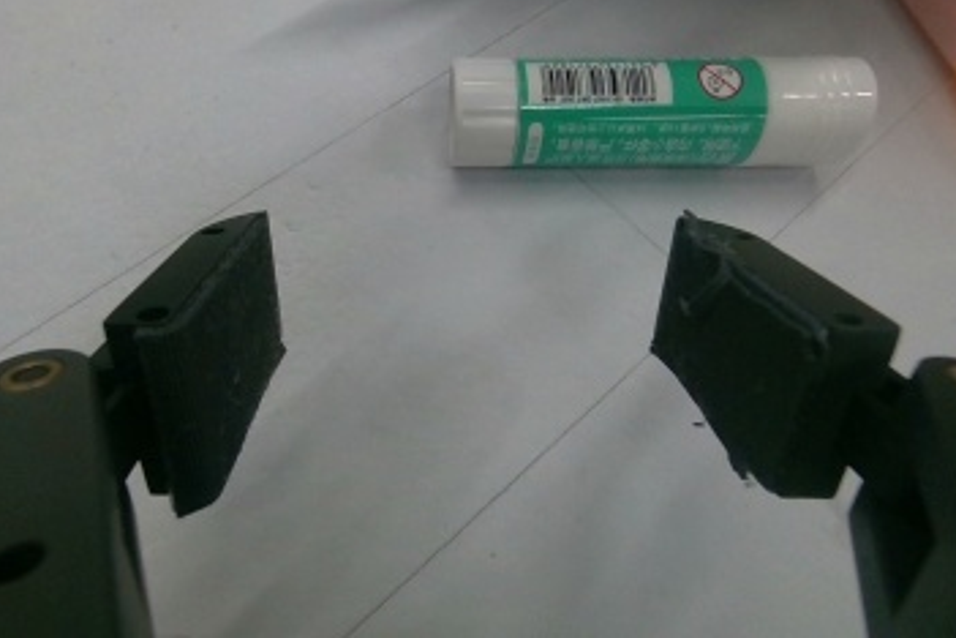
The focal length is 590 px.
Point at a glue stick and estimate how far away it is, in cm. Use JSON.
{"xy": [548, 113], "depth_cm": 13.2}
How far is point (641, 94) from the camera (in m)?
0.132
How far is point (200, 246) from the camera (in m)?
0.086
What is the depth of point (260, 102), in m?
0.160
